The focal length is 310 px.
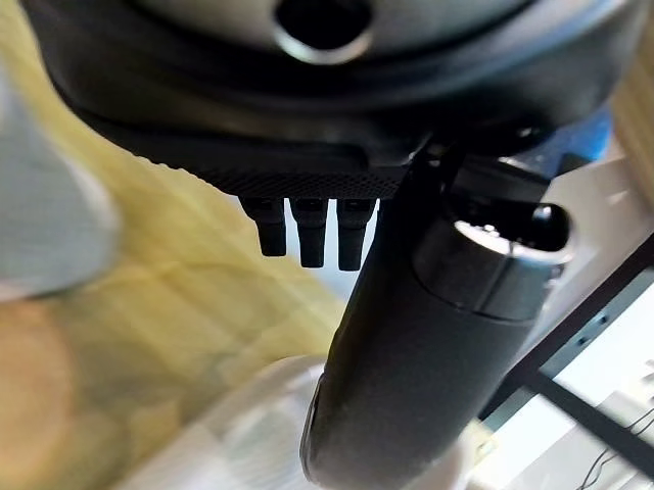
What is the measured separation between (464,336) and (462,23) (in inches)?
1.85

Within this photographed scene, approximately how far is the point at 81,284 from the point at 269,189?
6.07 inches

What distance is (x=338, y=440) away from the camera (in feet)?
0.27

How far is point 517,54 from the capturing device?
4.1 centimetres

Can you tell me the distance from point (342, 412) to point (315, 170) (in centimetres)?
5.9

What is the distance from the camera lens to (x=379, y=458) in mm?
82

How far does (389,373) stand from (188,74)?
6.3 cm

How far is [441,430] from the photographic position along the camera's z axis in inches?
2.80

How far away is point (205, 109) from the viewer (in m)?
0.05

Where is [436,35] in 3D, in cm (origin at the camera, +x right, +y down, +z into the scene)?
(1.2, -2.8, 3.9)

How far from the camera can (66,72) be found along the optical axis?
46 mm

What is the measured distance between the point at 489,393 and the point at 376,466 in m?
0.04

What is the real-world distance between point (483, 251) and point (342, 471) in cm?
7.9

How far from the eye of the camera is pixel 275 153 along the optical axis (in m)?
0.06

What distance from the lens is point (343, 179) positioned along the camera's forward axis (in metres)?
0.07

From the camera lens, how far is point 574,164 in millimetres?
55

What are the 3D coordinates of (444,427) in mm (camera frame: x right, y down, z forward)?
(23, 39, 70)

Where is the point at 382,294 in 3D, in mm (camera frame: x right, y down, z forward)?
(8, 7, 61)
